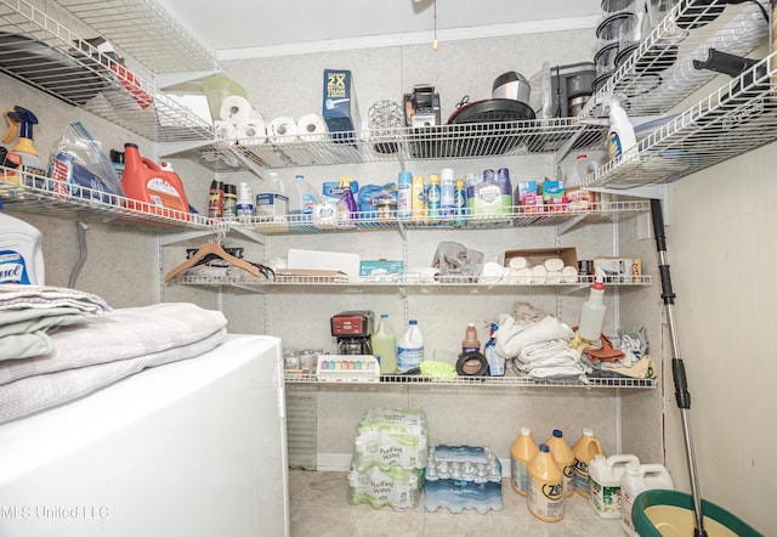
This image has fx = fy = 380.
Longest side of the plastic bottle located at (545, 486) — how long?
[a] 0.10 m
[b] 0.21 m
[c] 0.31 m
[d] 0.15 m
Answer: [c]
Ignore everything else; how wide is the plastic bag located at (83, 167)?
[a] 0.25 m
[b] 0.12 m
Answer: [a]
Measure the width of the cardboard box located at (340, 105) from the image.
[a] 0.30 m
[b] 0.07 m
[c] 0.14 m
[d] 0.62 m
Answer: [c]
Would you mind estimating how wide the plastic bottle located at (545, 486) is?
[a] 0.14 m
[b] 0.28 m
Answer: [a]
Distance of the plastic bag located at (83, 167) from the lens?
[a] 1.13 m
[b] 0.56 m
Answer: [a]
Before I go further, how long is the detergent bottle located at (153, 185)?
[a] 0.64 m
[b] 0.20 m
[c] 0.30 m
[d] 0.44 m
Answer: [c]
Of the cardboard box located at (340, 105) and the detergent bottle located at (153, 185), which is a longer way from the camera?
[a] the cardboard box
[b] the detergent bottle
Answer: [a]
